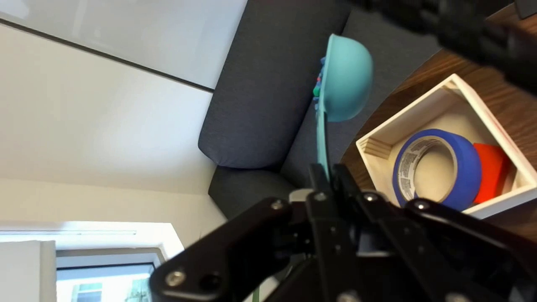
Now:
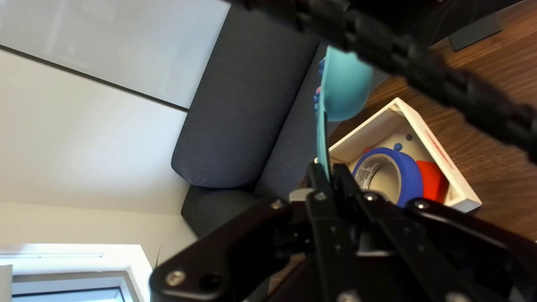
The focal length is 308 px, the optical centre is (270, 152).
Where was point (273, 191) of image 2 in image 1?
[300, 172]
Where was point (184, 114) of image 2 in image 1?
[210, 95]
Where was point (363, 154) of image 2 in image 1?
[409, 135]
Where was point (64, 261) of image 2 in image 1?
[101, 238]
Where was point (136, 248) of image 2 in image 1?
[167, 226]
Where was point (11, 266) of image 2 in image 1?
[53, 241]
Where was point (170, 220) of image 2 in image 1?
[198, 200]
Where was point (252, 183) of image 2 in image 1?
[278, 163]
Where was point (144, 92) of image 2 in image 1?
[170, 73]
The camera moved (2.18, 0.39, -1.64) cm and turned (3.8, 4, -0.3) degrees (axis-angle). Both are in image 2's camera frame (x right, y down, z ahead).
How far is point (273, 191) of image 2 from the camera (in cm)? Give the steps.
Same point in image 1: (300, 172)
Lens distortion: small
With the camera's turn undone = (300, 172) rotated by (-3.8, -4, 0.3) degrees = (278, 193)
Shift in x = 278 - 273 = 5 px, too small to triangulate
Estimated depth ≈ 143.1 cm
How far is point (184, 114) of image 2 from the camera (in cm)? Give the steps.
Same point in image 1: (210, 95)
Lens distortion: small
With the camera's turn undone = (210, 95) rotated by (-3.8, -4, 0.3) degrees = (188, 115)
Shift in x = 188 - 184 = 4 px, too small to triangulate
Estimated depth ≈ 153.3 cm
